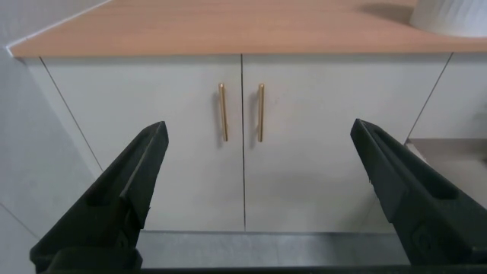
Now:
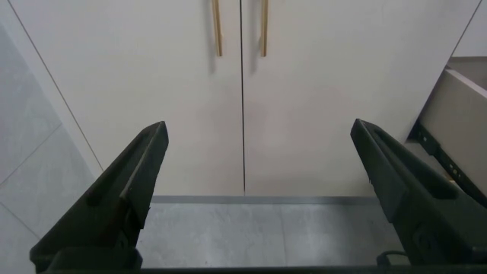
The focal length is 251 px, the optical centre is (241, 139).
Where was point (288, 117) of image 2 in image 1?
[281, 177]
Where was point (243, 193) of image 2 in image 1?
[243, 228]
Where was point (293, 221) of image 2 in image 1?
[287, 251]
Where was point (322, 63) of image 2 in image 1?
[307, 142]
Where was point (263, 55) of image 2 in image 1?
[260, 140]
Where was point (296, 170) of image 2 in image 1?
[288, 213]
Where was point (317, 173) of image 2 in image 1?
[306, 215]
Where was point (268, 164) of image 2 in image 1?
[265, 208]
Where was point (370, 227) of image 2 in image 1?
[353, 256]
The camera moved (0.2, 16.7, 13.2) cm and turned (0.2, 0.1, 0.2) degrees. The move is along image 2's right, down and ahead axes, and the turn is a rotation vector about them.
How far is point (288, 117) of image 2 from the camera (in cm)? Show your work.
Match in image 1: (281, 177)
Lens distortion: small
Without the rotation = (281, 177) rotated by (-0.2, -0.1, -0.2) degrees = (281, 178)
Disparity in y = 178 − 117 = 61 px
Pixels from centre = 178 − 139 = 39 px
Depth = (focal length × move down − pixels from centre × move ahead) ÷ disparity = (251 × 16.7 − 39 × 13.2) ÷ 61 = (4191.7 − 514.8) ÷ 61 = 3676.9 ÷ 61 = 60.3 cm
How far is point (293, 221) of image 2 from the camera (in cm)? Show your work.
Match in image 1: (287, 251)
Lens distortion: small
Without the rotation = (287, 251) rotated by (-0.2, -0.1, -0.2) degrees = (287, 252)
Disparity in y = 252 − 221 = 31 px
Pixels from centre = 252 − 139 = 113 px
Depth = (focal length × move down − pixels from centre × move ahead) ÷ disparity = (251 × 16.7 − 113 × 13.2) ÷ 31 = (4191.7 − 1491.6) ÷ 31 = 2700.1 ÷ 31 = 87.1 cm
